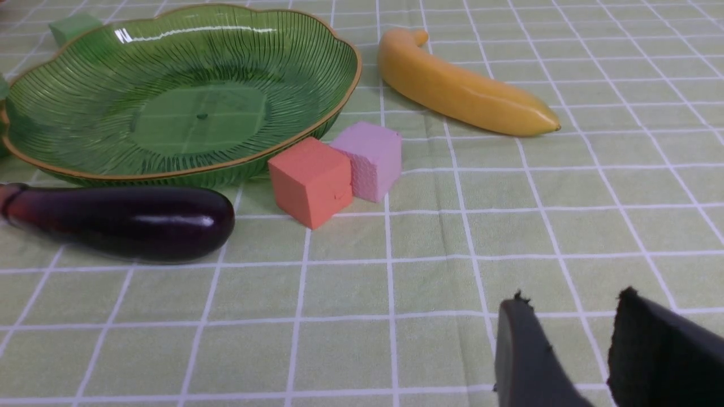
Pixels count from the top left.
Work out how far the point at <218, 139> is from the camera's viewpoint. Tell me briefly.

The point at <218, 139> sits about 380 mm away.

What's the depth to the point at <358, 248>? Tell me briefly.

Estimated at 296 mm.

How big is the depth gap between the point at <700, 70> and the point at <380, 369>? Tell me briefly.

About 195 mm.

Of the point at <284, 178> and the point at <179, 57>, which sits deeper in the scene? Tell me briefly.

That's the point at <179, 57>.

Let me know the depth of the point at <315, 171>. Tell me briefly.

It's roughly 293 mm from the lens.

